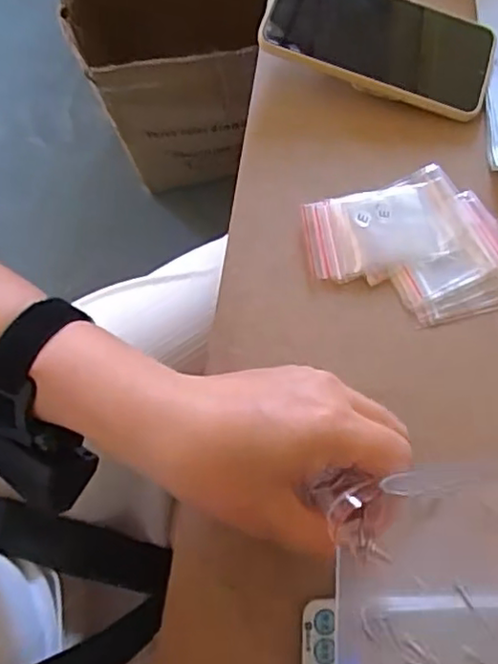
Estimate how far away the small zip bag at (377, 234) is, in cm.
39.1
